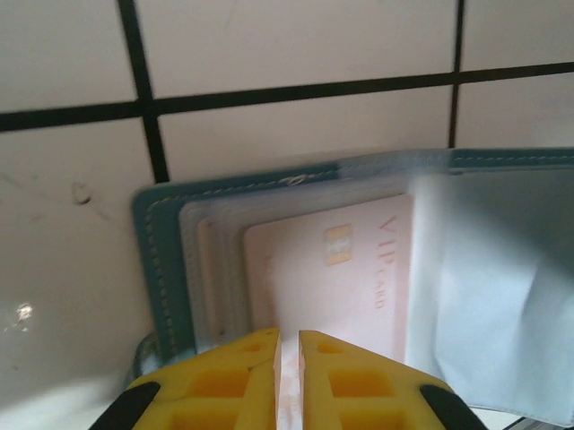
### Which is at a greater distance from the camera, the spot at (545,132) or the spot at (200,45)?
Between the spot at (545,132) and the spot at (200,45), the object deeper in the scene is the spot at (545,132).

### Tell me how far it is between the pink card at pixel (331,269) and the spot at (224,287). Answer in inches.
The pink card at pixel (331,269) and the spot at (224,287) are 1.2 in apart.

